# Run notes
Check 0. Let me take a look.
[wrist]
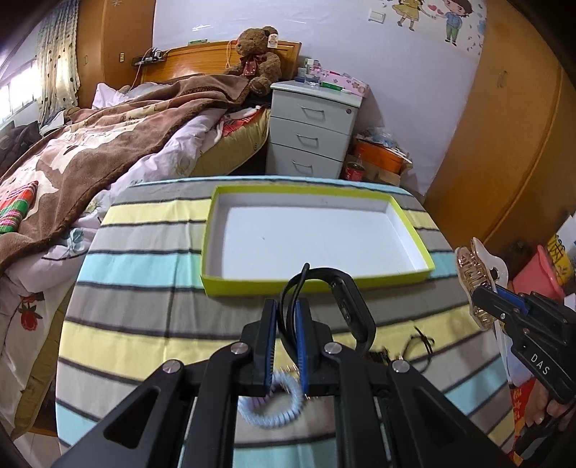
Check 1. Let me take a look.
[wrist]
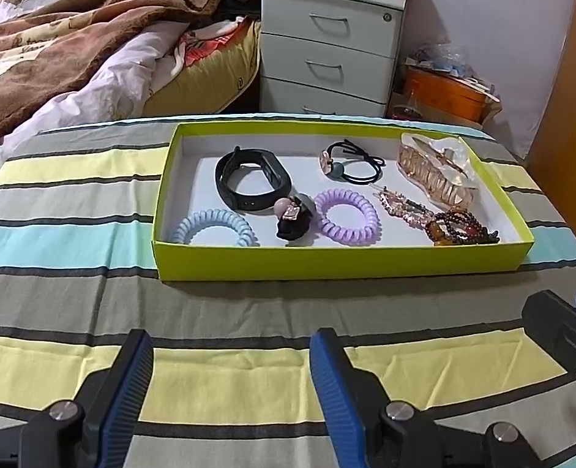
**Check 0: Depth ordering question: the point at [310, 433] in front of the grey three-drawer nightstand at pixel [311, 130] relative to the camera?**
yes

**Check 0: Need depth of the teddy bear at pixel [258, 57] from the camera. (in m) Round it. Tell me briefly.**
0.82 meters, roughly.

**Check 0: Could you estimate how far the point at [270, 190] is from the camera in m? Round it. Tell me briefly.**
Roughly 0.30 meters from the viewpoint.

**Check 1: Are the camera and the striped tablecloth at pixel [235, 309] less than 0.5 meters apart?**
yes

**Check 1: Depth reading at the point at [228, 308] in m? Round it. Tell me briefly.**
That's 0.22 meters.

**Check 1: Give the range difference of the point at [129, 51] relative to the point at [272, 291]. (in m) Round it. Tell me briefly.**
Around 0.42 meters deeper.

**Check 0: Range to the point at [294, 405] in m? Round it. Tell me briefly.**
It's roughly 0.15 meters from the lens.

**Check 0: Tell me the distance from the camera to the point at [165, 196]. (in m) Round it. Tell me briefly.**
About 0.31 meters.

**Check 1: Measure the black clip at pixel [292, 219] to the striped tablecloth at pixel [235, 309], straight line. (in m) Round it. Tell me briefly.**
They're about 0.07 meters apart.

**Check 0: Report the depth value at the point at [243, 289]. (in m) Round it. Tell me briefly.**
Its depth is about 0.21 meters.

